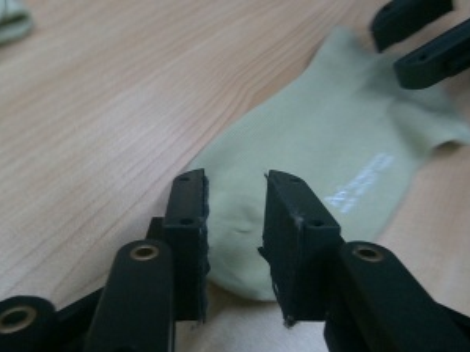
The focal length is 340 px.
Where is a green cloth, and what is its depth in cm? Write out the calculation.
Location: (346, 131)
Edges: (256, 108), (373, 237)
Size in the image = √((373 − 256)² + (237 − 108)²) = 174 px
Physical size ≈ 8.0 cm
Distance = focal length × physical size / size in the image = 340 × 8.0 / 174 = 15.6 cm
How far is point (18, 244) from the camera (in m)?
0.12
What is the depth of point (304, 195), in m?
0.09
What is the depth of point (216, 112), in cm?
16.4
